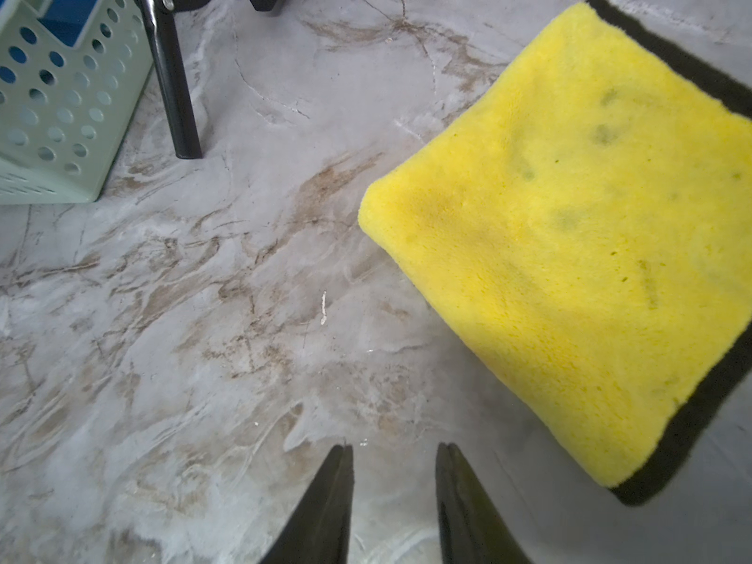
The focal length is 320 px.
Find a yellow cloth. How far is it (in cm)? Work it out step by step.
Position in the image: (588, 224)
Endpoints: (476, 354), (730, 112)
Apparent size = √((730 - 476)² + (354 - 112)²) = 351 px
Actual size ≈ 13.8 cm
Distance = focal length × actual size / apparent size = 320 × 13.8 / 351 = 12.6 cm
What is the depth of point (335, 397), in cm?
15.8
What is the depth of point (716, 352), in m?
0.111
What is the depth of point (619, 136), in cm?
14.1
